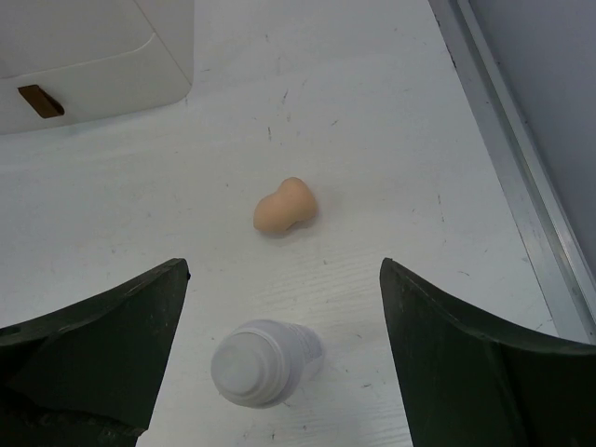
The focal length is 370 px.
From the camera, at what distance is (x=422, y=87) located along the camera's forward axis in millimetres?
343

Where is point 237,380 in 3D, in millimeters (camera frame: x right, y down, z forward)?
(-25, 62, 148)

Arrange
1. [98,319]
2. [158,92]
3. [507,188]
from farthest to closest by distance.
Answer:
1. [158,92]
2. [507,188]
3. [98,319]

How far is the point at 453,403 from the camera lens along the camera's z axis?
0.271 feet

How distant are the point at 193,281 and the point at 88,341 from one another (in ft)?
0.817

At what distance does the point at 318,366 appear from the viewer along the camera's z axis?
284 millimetres

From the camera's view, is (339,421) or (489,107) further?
(489,107)

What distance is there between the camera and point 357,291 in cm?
30.0

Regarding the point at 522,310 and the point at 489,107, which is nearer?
the point at 522,310

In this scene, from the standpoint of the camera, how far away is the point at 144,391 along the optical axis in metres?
0.112

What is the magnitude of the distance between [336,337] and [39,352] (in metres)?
0.248

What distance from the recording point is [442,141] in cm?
32.4

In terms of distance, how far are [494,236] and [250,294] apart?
0.207m

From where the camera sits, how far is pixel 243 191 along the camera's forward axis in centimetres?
34.1

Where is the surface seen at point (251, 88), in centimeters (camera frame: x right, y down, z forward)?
(-4.8, -14.3, 37.3)

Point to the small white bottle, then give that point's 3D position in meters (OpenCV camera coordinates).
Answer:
(265, 361), at (-0.013, 0.055, 0.151)

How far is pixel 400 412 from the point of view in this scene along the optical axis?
270 mm

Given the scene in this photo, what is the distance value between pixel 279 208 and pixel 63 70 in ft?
0.775
